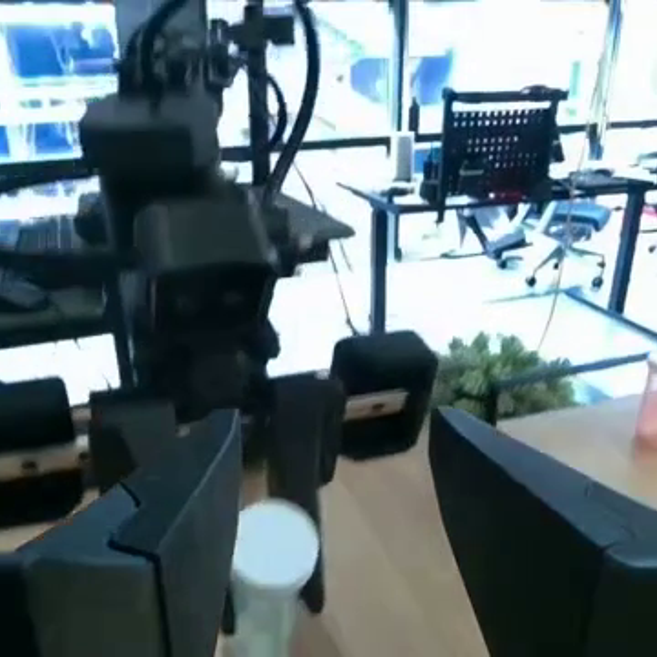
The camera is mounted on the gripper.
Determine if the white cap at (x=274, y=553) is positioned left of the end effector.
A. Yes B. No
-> A.
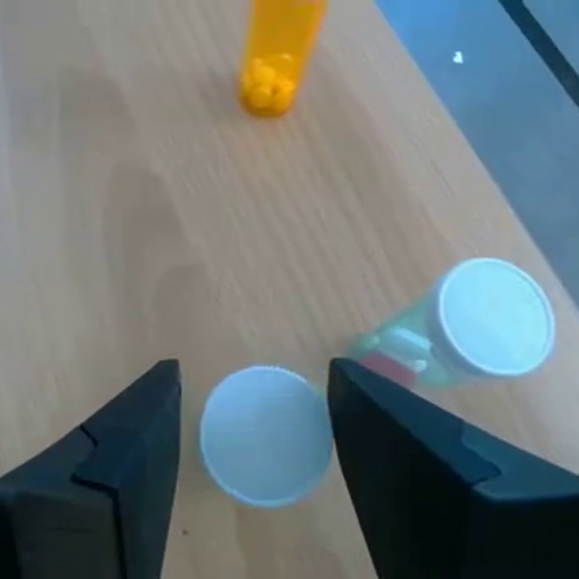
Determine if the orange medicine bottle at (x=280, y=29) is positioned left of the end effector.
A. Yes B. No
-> B.
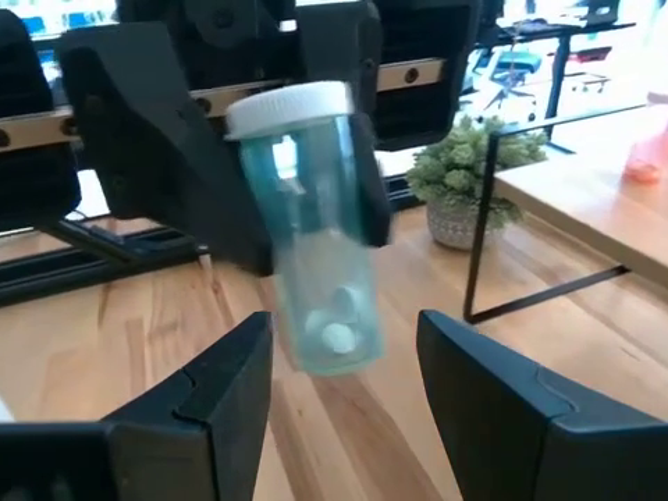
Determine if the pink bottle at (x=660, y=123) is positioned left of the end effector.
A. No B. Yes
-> A.
